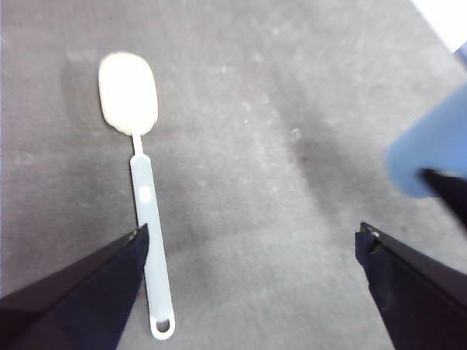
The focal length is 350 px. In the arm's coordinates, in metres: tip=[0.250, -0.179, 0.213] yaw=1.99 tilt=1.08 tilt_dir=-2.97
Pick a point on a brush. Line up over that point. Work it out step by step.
Brush: pixel (147, 210)
Spot straight below the gripper: (148, 344)
Gap right in the picture ≈ -0.024 m
Gap up in the picture ≈ 0.107 m
Picture right, in the arm's axes = (cos(yaw), sin(yaw)) = (cos(1.99), sin(1.99)) = (-0.407, 0.913)
Picture up, in the arm's axes = (-sin(yaw), cos(yaw)) = (-0.913, -0.407)
Move = gap right · picture right + gap up · picture up = -0.024 · (-0.407, 0.913) + 0.107 · (-0.913, -0.407) = (-0.088, -0.065) m
Target = tip + move = (0.250, -0.179) + (-0.088, -0.065) = (0.162, -0.244) m
Distance to move = √((-0.088)² + (-0.065)²) = 0.109 m
Lined up already (within 0.02 m)? 0.109 ≥ 0.02, so no
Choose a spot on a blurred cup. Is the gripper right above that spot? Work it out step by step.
Blurred cup: pixel (458, 137)
Spot straight below the gripper: (148, 344)
Gap right in the picture ≈ 0.128 m
Gap up in the picture ≈ 0.084 m
Picture right, in the arm's axes = (cos(yaw), sin(yaw)) = (cos(1.99), sin(1.99)) = (-0.407, 0.913)
Picture up, in the arm's axes = (-sin(yaw), cos(yaw)) = (-0.913, -0.407)
Move = gap right · picture right + gap up · picture up = 0.128 · (-0.407, 0.913) + 0.084 · (-0.913, -0.407) = (-0.129, 0.083) m
Target = tip + move = (0.250, -0.179) + (-0.129, 0.083) = (0.121, -0.096) m
Distance to move = √((-0.129)² + 0.083²) = 0.153 m
Lined up (within 0.02 m)? 0.153 ≥ 0.02, so no
